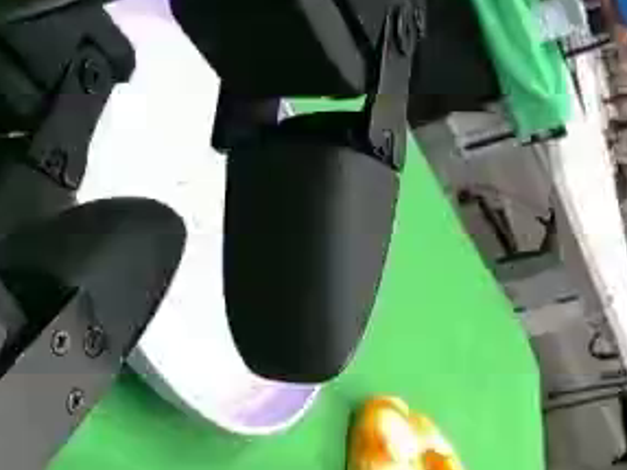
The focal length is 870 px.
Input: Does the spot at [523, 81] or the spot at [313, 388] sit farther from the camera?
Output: The spot at [523, 81]
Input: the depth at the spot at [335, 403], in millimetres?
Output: Approximately 471 millimeters
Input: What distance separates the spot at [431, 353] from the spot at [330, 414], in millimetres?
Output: Approximately 191 millimeters
